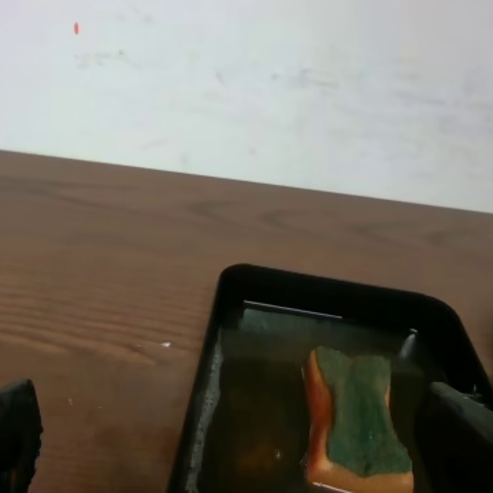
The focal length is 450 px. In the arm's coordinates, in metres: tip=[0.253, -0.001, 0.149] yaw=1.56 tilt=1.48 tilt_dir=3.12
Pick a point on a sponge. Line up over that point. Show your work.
Sponge: at (352, 432)
Where the gripper would land: below the picture
Offset right in the picture ≈ 0.089 m
Offset up in the picture ≈ 0.098 m
Picture right, in the arm's axes = (cos(yaw), sin(yaw)) = (cos(1.56), sin(1.56)) = (0.011, 1.000)
Picture up, in the arm's axes = (-sin(yaw), cos(yaw)) = (-1.000, 0.011)
Move = offset right * picture right + offset up * picture up = 0.089 * (0.011, 1.000) + 0.098 * (-1.000, 0.011) = (-0.097, 0.090) m
New position = tip + move = (0.253, -0.001) + (-0.097, 0.090) = (0.156, 0.089) m
Length of the move = sqrt((-0.097)^2 + 0.090^2) = 0.132 m
Lined up before the move (within 0.02 m)? 0.132 >= 0.02, so no
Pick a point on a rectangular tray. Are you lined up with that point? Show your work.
Rectangular tray: at (206, 370)
Where the gripper would land: below the picture
Offset right in the picture ≈ 0.004 m
Offset up in the picture ≈ 0.157 m
Picture right, in the arm's axes = (cos(yaw), sin(yaw)) = (cos(1.56), sin(1.56)) = (0.011, 1.000)
Picture up, in the arm's axes = (-sin(yaw), cos(yaw)) = (-1.000, 0.011)
Move = offset right * picture right + offset up * picture up = 0.004 * (0.011, 1.000) + 0.157 * (-1.000, 0.011) = (-0.157, 0.006) m
New position = tip + move = (0.253, -0.001) + (-0.157, 0.006) = (0.096, 0.005) m
Length of the move = sqrt((-0.157)^2 + 0.006^2) = 0.157 m
Lined up (within 0.02 m)? 0.157 >= 0.02, so no
